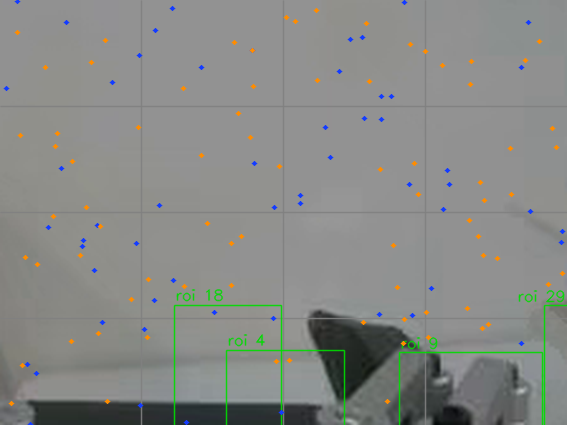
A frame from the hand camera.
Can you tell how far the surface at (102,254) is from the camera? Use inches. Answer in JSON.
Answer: {"answer_in": 29.6}
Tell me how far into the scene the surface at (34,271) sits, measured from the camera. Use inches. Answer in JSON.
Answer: {"answer_in": 29.7}
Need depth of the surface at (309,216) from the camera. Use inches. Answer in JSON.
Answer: {"answer_in": 29.4}
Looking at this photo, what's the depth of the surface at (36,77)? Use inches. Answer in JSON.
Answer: {"answer_in": 28.4}
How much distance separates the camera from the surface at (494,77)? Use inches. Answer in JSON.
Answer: {"answer_in": 28.5}
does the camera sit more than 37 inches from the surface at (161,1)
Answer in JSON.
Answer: {"answer": false}
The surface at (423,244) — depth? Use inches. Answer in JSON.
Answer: {"answer_in": 29.6}
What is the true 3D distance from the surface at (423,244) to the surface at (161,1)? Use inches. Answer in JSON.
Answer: {"answer_in": 12.1}
